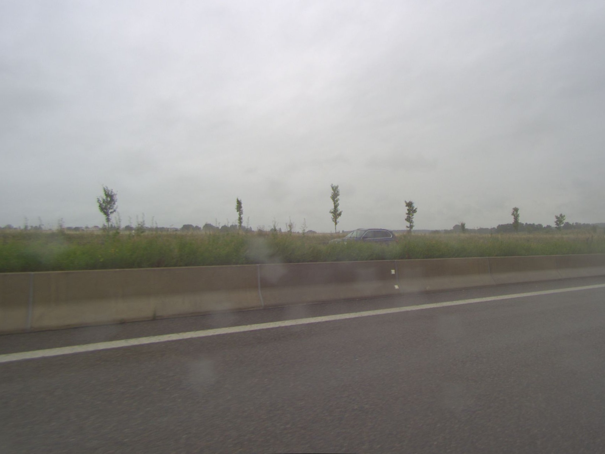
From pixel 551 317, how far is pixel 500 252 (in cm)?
585

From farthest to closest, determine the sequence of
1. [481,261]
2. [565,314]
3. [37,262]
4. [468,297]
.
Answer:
1. [481,261]
2. [468,297]
3. [565,314]
4. [37,262]

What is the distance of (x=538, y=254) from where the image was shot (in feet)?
38.6

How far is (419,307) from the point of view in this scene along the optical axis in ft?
23.5

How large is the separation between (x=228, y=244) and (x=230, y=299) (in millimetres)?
1386

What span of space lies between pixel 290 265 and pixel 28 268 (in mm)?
4328

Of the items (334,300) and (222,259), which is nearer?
(222,259)

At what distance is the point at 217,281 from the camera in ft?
22.5

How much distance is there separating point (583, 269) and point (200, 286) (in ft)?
43.3

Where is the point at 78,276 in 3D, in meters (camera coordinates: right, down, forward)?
(-3.40, 0.72, 5.79)

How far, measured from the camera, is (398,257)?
9.34m

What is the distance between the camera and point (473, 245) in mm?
10954

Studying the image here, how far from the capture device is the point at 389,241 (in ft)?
32.3

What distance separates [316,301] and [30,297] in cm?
473

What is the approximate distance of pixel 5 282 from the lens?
214 inches

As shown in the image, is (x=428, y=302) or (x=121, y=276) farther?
(x=428, y=302)

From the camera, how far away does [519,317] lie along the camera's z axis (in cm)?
621

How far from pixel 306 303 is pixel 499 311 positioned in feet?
11.8

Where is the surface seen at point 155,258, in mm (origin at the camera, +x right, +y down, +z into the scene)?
(-2575, 543, 6635)

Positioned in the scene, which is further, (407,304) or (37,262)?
(407,304)

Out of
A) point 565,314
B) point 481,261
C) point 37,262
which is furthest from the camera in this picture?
point 481,261

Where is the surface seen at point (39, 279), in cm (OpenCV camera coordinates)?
(-383, 74, 556)

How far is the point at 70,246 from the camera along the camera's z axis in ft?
20.6
